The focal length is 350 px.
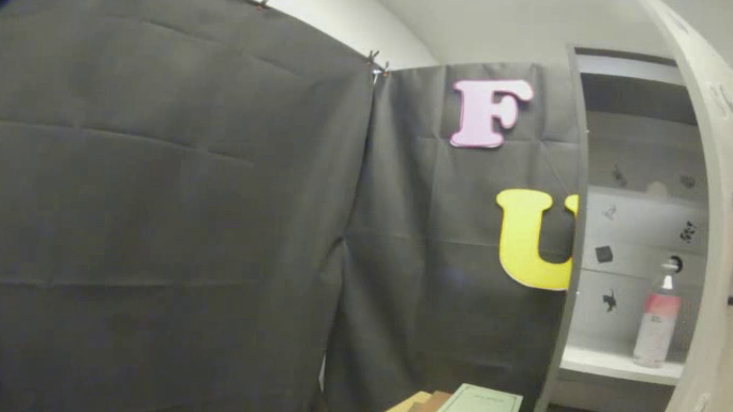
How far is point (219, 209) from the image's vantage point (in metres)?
0.901

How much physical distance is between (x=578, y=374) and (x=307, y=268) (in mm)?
875

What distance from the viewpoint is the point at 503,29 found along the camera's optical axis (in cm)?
248.8

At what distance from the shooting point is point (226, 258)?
0.891 metres

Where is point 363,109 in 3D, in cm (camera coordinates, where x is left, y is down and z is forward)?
(1.3, -46.2, 137.9)

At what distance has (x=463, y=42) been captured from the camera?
2893 mm

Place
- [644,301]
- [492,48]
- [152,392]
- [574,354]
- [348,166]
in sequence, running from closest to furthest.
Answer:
[574,354], [644,301], [152,392], [348,166], [492,48]

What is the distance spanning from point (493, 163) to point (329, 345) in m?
0.925

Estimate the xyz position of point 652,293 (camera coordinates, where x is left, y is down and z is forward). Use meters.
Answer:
(-0.484, 0.134, 0.410)

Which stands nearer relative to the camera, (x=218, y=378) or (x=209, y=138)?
(x=218, y=378)

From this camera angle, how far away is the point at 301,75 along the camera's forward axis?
4.048 ft

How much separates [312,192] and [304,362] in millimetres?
655

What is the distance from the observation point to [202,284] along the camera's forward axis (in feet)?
2.699

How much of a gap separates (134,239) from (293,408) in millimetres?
784

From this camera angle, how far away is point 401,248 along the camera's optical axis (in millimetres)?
1121

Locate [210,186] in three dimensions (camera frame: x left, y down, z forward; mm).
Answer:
(433, -79, 892)

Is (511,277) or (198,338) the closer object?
(198,338)

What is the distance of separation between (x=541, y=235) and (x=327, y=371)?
91.4 cm

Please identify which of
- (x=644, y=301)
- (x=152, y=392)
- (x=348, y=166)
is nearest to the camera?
(x=644, y=301)

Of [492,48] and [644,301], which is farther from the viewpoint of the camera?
[492,48]

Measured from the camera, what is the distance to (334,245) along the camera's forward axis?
3.916ft

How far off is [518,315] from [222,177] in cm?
96.8

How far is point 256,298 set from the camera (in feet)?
3.055
